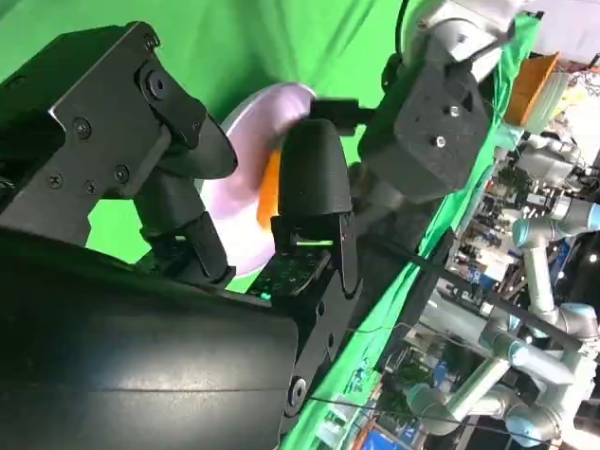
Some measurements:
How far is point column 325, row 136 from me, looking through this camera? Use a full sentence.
The depth of point column 325, row 136 is 11.9cm.
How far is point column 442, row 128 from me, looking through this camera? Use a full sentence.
The depth of point column 442, row 128 is 20.0cm.
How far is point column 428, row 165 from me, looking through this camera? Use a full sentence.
The depth of point column 428, row 165 is 19.4cm.
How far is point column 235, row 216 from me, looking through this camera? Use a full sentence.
The depth of point column 235, row 216 is 34.9cm.
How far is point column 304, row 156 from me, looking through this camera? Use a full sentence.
The depth of point column 304, row 156 is 11.8cm.
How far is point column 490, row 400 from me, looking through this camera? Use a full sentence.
The depth of point column 490, row 400 is 113.9cm.
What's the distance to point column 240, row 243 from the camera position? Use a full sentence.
In camera coordinates, point column 240, row 243 has a depth of 36.8cm.
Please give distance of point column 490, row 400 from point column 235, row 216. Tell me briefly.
Straight-line distance, point column 490, row 400 to point column 235, row 216: 116.6cm.
